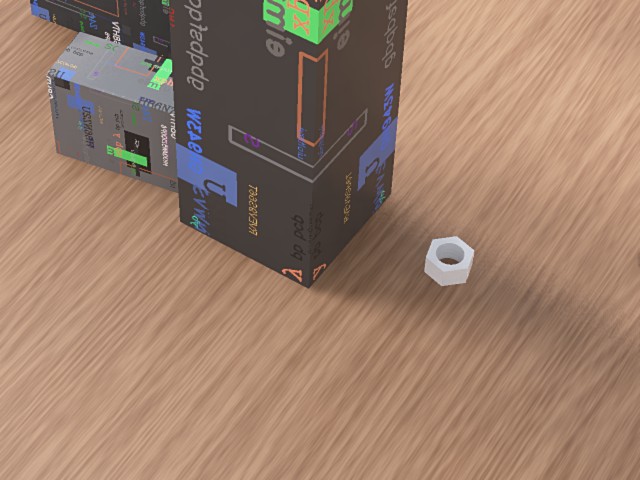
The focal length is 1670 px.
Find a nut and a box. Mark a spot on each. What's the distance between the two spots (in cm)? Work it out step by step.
Nut: pixel (449, 251), depth ≈ 75.1 cm
Box: pixel (115, 109), depth ≈ 75.0 cm
Offset in the image plane ≈ 16.3 cm
Depth offset = 75.1 - 75.0 = 0.1 cm
Total distance = √(offset in the image plane² + depth offset²) = √(16.3² + 0.1²) = 16.3 cm
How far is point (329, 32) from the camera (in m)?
0.636
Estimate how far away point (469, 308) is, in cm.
73.5
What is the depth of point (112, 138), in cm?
76.6
